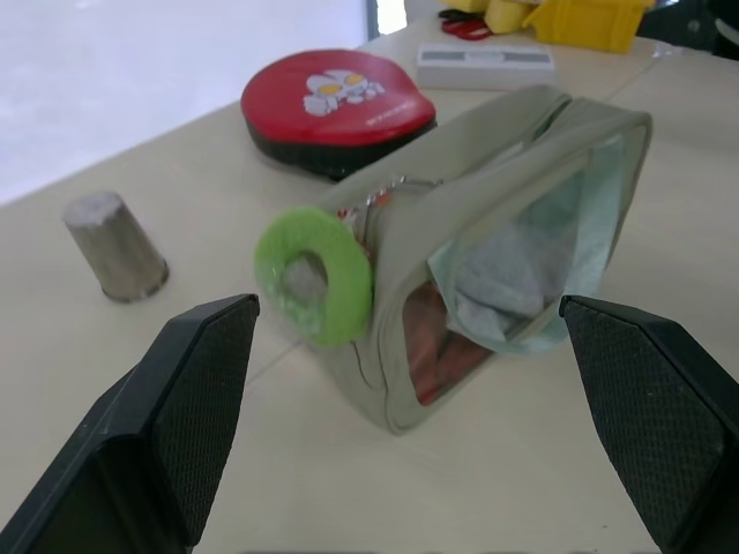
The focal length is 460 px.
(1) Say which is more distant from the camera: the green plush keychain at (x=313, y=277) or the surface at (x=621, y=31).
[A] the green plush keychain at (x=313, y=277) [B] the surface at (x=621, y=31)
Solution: B
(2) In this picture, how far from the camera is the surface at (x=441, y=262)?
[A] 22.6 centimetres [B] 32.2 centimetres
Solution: A
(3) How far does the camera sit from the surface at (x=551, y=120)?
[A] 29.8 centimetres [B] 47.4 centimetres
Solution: A
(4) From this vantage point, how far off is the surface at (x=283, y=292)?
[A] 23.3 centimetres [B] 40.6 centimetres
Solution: A
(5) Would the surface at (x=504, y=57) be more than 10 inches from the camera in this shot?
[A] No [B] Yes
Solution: B
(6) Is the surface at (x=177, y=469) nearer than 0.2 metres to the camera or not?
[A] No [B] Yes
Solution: B
